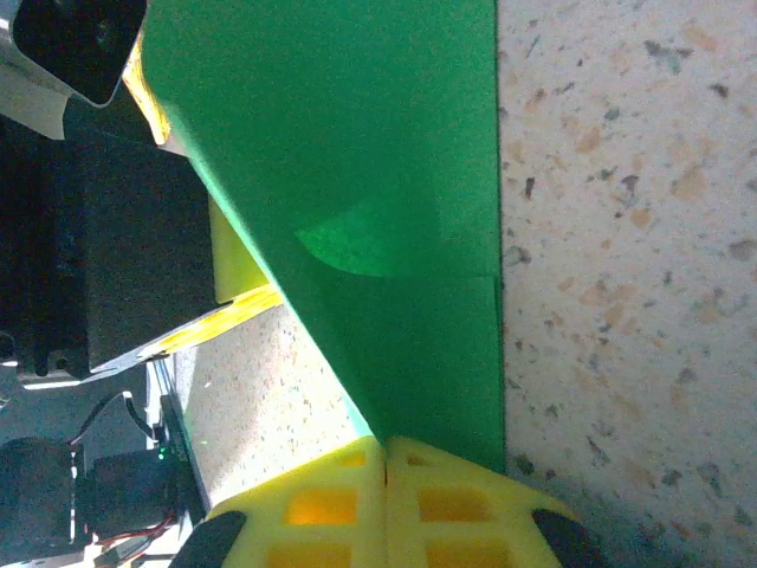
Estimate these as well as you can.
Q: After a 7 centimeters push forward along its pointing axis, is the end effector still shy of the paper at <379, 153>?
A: No
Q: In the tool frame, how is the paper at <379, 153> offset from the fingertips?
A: Left 0.2 centimeters, up 5.5 centimeters, forward 3.2 centimeters
